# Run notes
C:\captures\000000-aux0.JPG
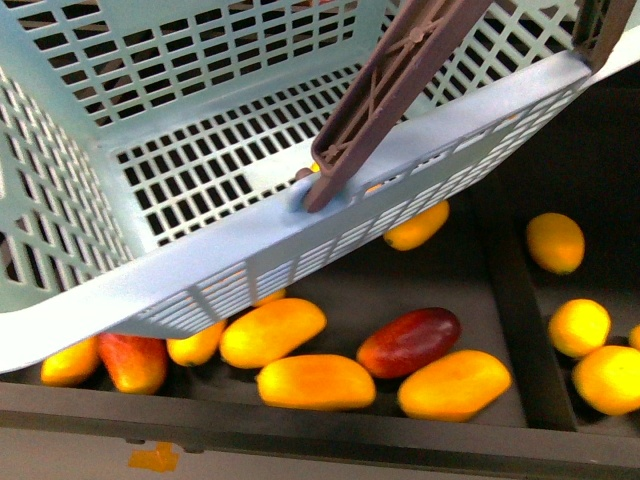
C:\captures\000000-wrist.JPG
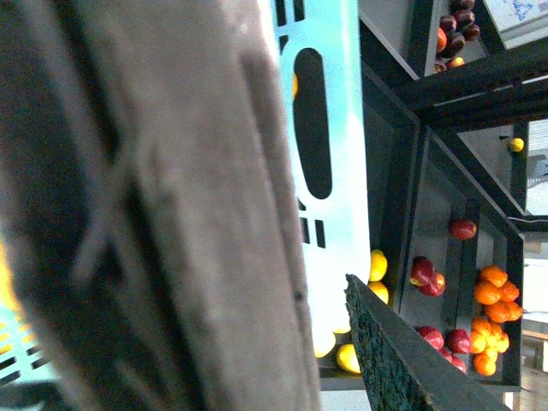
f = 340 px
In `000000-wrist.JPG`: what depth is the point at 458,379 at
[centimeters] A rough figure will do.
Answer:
about 6 centimeters
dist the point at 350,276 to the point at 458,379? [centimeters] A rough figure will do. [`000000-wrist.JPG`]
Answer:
about 4 centimeters
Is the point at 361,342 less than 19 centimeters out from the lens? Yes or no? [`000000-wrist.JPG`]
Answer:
yes
